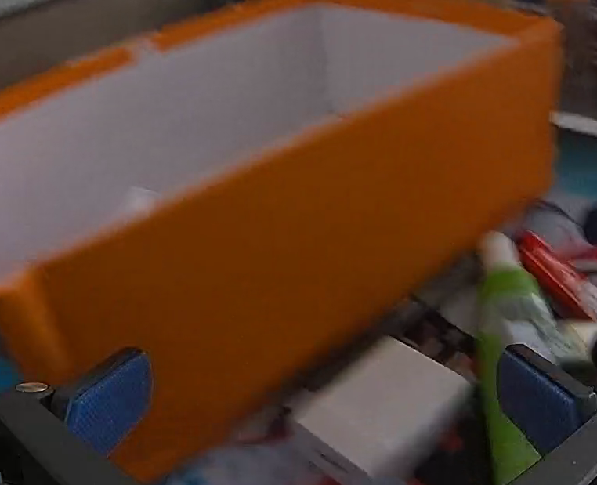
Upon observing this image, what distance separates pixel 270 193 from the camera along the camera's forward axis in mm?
179

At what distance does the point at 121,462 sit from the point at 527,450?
135mm

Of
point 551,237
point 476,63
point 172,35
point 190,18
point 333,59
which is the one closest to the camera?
point 476,63

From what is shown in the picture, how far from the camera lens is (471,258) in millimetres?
270

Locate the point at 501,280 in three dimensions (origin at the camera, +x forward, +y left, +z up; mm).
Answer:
(237, -86, -17)

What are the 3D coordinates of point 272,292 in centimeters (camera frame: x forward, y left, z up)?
(19.4, 0.9, -1.7)

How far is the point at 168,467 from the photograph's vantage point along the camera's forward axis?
197 mm

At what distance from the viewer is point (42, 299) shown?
14.6 centimetres

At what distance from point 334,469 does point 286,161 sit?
103 millimetres

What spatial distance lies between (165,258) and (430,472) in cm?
11.6

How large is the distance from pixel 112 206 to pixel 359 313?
0.200m

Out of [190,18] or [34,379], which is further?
[190,18]

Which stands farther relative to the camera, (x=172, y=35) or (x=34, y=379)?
(x=172, y=35)

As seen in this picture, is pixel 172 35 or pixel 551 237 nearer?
pixel 551 237

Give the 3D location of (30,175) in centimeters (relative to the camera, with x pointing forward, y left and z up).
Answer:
(31.3, 15.5, 3.7)

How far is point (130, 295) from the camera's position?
161 mm

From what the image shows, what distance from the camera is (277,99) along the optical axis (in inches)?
16.20

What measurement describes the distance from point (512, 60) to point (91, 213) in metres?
0.259

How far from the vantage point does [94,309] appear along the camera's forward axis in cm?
15.5

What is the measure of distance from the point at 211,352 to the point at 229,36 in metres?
0.248

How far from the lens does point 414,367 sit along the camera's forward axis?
20.4 cm

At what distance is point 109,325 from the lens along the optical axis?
160mm

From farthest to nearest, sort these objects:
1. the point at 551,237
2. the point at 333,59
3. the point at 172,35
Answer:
the point at 333,59 → the point at 172,35 → the point at 551,237
